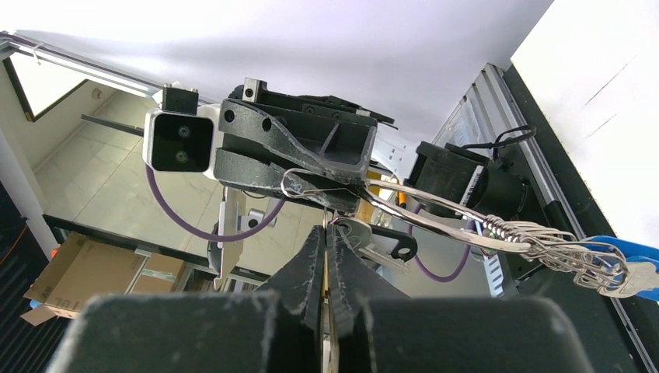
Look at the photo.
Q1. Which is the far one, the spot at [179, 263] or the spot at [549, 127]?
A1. the spot at [179, 263]

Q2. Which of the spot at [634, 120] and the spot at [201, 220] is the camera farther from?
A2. the spot at [201, 220]

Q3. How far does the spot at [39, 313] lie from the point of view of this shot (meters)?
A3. 2.23 meters

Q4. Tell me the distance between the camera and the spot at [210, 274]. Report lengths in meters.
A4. 2.62 meters

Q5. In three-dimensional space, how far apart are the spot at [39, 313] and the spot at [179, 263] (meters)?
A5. 0.92 meters

